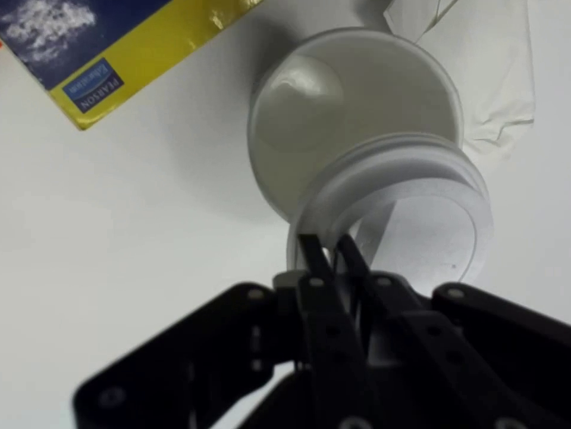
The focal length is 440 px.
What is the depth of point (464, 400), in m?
0.075
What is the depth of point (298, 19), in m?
0.258
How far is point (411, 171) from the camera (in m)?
0.162
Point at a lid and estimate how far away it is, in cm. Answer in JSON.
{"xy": [399, 195], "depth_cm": 16.2}
